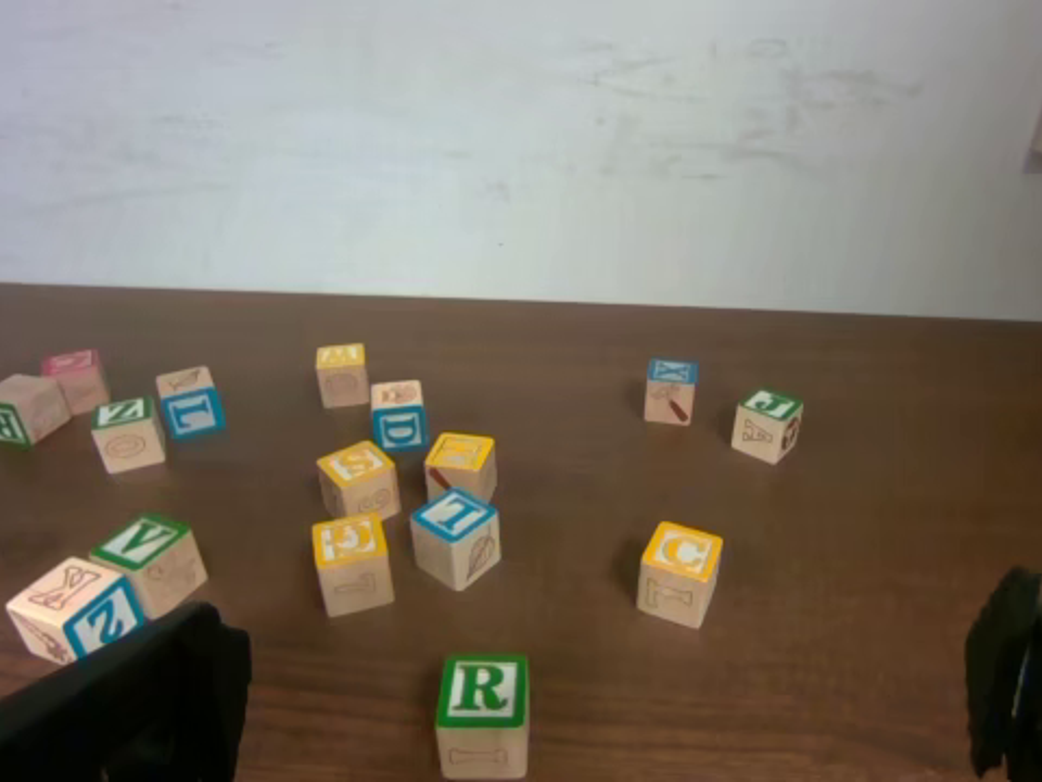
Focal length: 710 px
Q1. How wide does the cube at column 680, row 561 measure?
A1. 3.3 cm

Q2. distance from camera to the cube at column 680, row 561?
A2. 30.5 cm

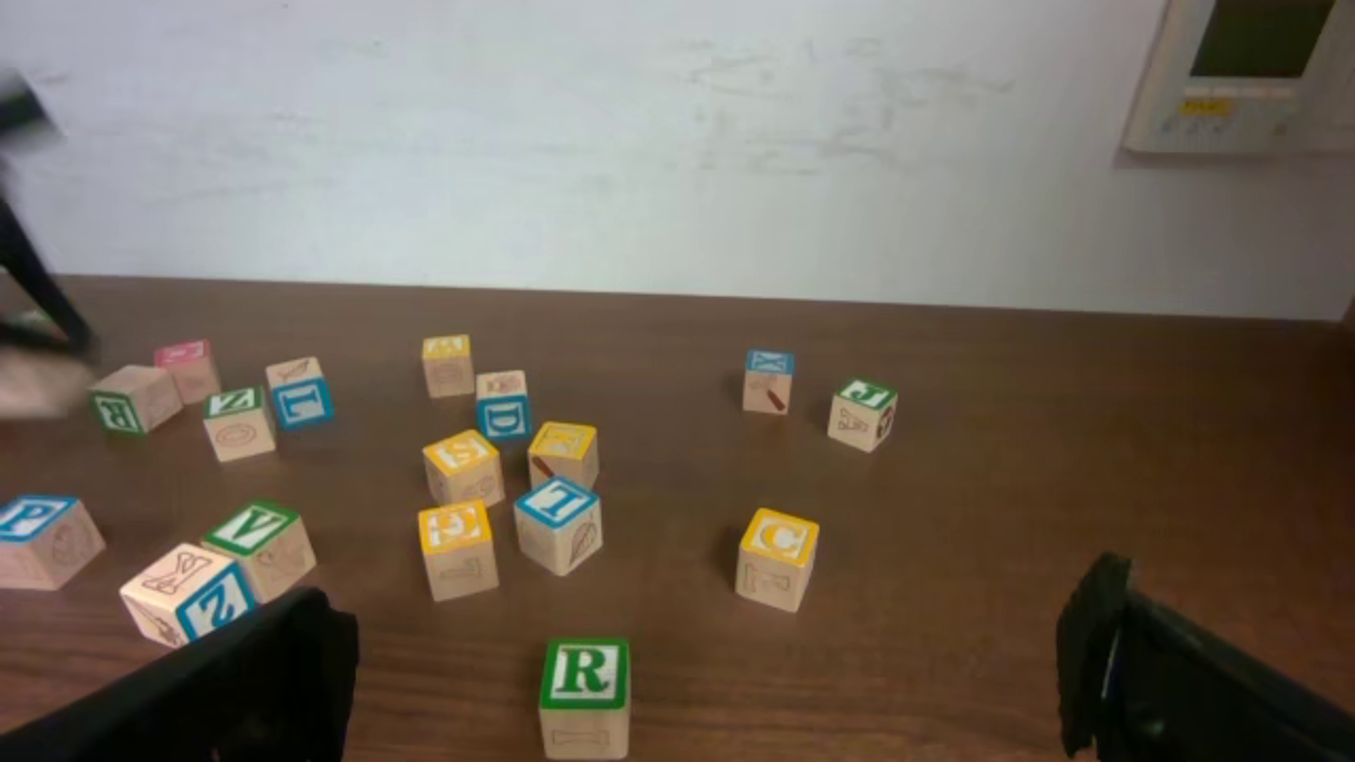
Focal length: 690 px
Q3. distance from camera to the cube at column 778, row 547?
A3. 30.5 cm

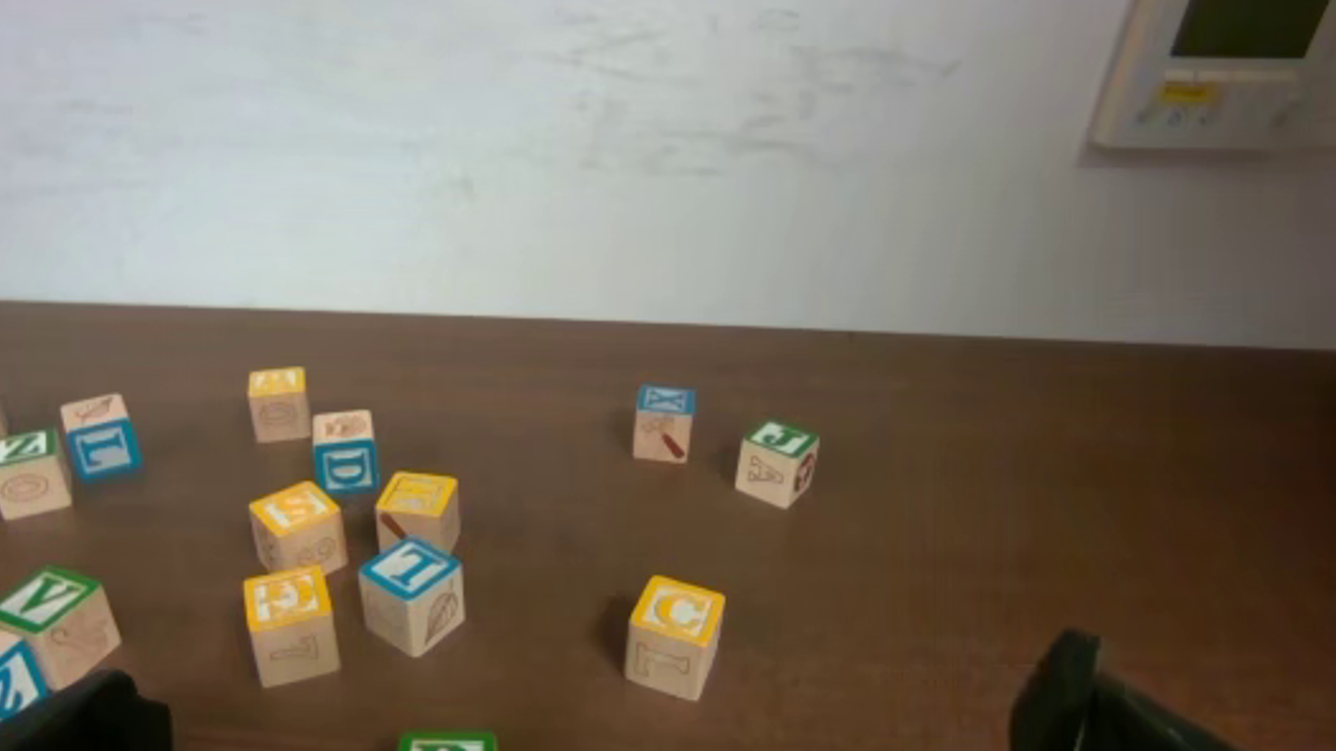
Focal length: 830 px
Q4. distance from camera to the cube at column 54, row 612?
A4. 30.4 cm

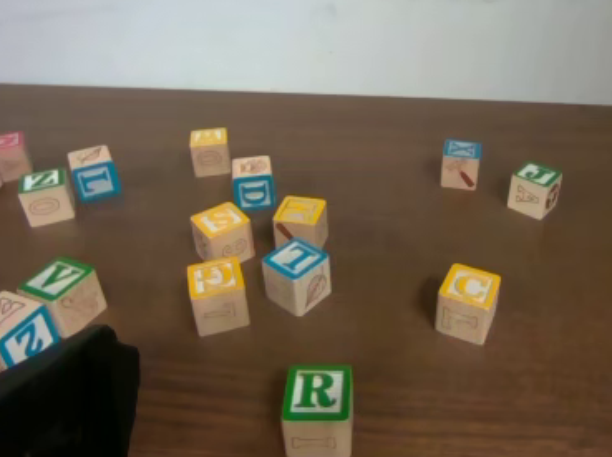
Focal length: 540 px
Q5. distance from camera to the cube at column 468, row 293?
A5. 30.5 cm

